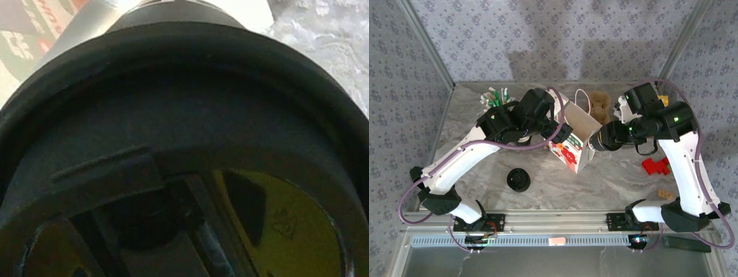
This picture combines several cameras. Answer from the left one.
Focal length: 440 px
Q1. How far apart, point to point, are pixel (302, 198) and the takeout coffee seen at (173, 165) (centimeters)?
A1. around 2.4 centimeters

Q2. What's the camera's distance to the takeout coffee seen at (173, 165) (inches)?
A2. around 2.6 inches

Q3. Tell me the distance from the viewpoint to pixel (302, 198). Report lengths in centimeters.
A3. around 7.5 centimeters

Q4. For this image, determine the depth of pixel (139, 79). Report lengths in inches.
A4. around 3.1 inches

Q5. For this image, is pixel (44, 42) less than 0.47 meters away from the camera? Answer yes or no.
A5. yes

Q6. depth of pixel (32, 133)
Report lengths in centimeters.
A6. around 8.4 centimeters

